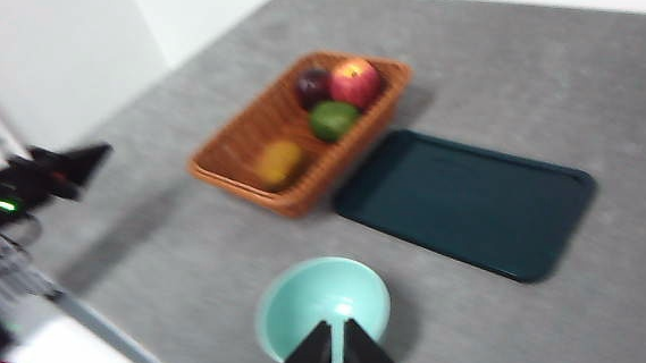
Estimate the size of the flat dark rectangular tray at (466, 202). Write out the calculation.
Real span ≈ 26.7 cm
Edges: (364, 160), (573, 234)
Apparent span = √((573 − 364)² + (234 − 160)²) = 222 px
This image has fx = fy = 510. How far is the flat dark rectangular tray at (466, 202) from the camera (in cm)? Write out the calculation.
Distance = focal length × real span ÷ apparent span = 510 × 26.7 ÷ 222 = 61.3 cm
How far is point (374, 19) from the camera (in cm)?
93.8
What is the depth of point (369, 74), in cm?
68.3
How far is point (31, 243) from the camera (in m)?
0.72
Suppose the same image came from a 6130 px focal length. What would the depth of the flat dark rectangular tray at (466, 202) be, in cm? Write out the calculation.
Distance = focal length × real span ÷ apparent span = 6130 × 26.7 ÷ 222 = 737.3 cm
